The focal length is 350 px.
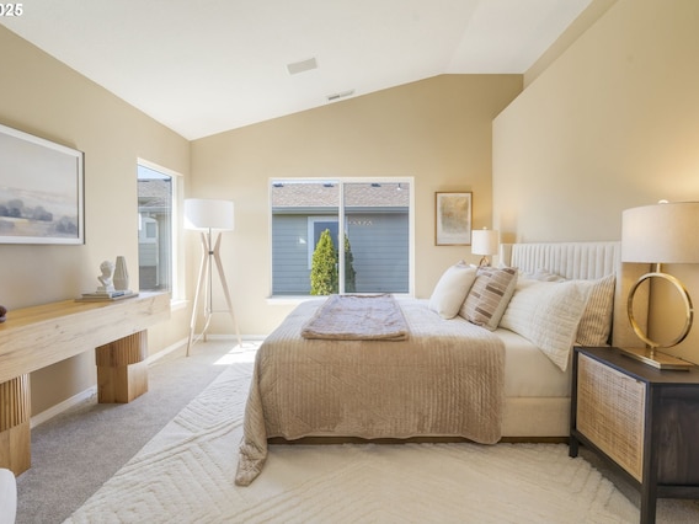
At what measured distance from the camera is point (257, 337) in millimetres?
4424

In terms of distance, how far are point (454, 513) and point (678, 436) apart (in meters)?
0.96

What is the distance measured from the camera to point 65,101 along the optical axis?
2.60 metres

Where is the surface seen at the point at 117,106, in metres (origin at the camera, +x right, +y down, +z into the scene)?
(-2.04, -1.37, 3.13)

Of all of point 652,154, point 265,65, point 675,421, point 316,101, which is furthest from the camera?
point 316,101

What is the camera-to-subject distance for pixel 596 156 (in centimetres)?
241

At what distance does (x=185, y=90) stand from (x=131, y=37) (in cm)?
81

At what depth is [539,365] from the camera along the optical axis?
1.95m

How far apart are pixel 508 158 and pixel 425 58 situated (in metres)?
1.40

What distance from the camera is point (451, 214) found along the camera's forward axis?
170 inches

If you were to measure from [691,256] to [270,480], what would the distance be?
2.16 meters

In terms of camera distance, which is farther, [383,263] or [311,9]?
[383,263]

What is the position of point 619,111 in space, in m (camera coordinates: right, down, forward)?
(1.75, -0.97, 2.19)

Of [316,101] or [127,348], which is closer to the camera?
[127,348]

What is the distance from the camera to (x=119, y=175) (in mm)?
3204

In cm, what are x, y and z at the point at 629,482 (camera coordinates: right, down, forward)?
(121, 95, 146)

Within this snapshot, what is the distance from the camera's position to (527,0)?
2852 millimetres

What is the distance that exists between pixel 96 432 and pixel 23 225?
1388mm

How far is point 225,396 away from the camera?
109 inches

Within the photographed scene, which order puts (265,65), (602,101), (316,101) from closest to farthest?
(602,101) → (265,65) → (316,101)

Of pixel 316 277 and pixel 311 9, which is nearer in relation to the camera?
pixel 311 9

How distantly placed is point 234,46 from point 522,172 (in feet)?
9.39

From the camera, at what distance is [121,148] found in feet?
10.5
